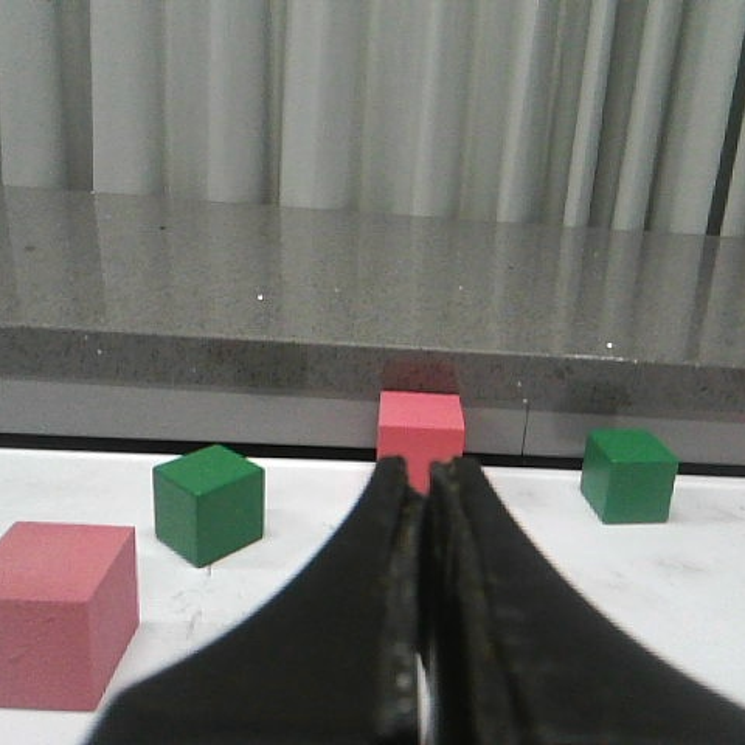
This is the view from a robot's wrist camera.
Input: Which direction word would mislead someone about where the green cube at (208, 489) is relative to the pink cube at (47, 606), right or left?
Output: left
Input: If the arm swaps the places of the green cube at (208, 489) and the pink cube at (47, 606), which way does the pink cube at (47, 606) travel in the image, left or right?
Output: right
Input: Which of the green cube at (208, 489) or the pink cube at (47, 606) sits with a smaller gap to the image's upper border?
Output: the green cube
